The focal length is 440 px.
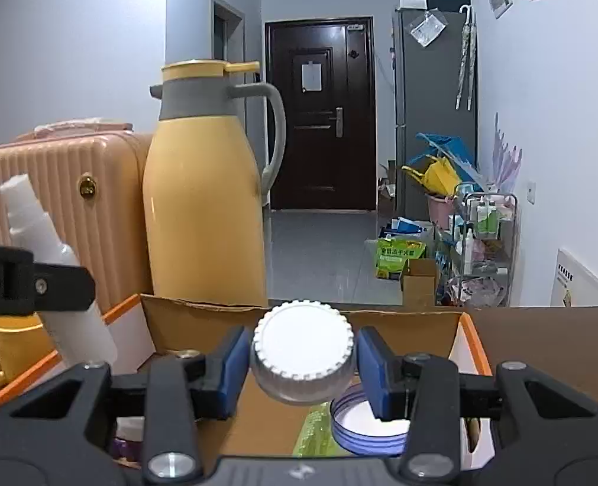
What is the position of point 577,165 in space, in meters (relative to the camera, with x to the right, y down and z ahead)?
(0.883, -0.241, 1.184)

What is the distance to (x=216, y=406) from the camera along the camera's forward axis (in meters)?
0.09

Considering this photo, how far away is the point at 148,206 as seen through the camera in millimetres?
478

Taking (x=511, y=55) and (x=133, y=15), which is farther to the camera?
(x=133, y=15)

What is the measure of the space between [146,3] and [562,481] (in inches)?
122.16

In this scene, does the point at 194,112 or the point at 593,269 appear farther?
the point at 593,269

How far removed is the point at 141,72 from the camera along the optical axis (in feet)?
8.58

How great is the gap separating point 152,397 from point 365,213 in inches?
184.02

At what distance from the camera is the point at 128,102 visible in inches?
105.66

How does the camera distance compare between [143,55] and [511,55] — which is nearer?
[511,55]

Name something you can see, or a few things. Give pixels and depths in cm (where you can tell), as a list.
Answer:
- ribbed cap [302, 347]: 13.8 cm
- blue-rimmed lid [371, 424]
- green packet [312, 426]: 29.2 cm

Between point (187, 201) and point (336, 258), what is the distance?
9.654 ft

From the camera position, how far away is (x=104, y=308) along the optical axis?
0.51 m

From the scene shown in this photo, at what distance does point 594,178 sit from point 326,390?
127.4 centimetres

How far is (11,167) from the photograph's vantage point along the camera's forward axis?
1.575 ft

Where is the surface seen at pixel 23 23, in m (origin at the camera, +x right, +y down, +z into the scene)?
(-2.205, -1.733, 2.678)

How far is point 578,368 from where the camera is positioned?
0.38m

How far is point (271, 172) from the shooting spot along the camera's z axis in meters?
0.48
